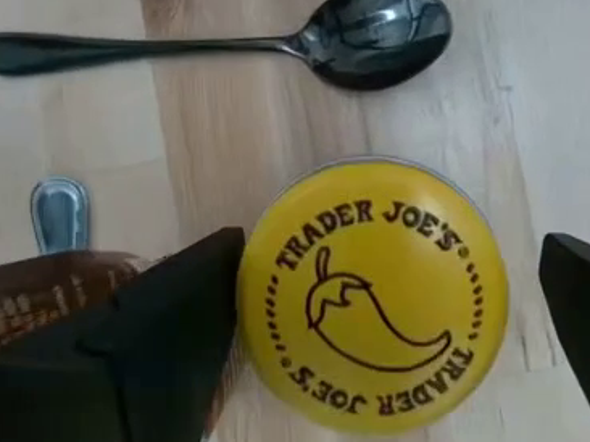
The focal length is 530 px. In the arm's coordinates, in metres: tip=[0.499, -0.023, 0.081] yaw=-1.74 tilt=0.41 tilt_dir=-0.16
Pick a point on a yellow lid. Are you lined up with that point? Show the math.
Yellow lid: at (373, 279)
Where the gripper would land: (397, 254)
Offset right in the picture ~ -0.006 m
Offset up in the picture ~ -0.001 m
Picture right, in the arm's axes = (cos(yaw), sin(yaw)) = (cos(-1.74), sin(-1.74)) = (-0.168, -0.986)
Picture up, in the arm's axes = (-sin(yaw), cos(yaw)) = (0.986, -0.168)
Move = offset right * picture right + offset up * picture up = -0.006 * (-0.168, -0.986) + (-0.001) * (0.986, -0.168) = (0.000, 0.006) m
Target = tip + move = (0.499, -0.023) + (0.000, 0.006) = (0.499, -0.017) m
Distance to move = sqrt(0.000**2 + 0.006**2) = 0.006 m
Lined up (within 0.02 m)? 0.006 < 0.02, so yes
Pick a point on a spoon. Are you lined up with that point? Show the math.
Spoon: at (373, 37)
Where the gripper would land: (397, 254)
Offset right in the picture ~ -0.002 m
Offset up in the picture ~ 0.066 m
Picture right, in the arm's axes = (cos(yaw), sin(yaw)) = (cos(-1.74), sin(-1.74)) = (-0.168, -0.986)
Picture up, in the arm's axes = (-sin(yaw), cos(yaw)) = (0.986, -0.168)
Move = offset right * picture right + offset up * picture up = -0.002 * (-0.168, -0.986) + 0.066 * (0.986, -0.168) = (0.065, -0.009) m
Target = tip + move = (0.499, -0.023) + (0.065, -0.009) = (0.564, -0.032) m
Distance to move = sqrt(0.065**2 + (-0.009)**2) = 0.066 m
Lined up (within 0.02 m)? 0.066 >= 0.02, so no
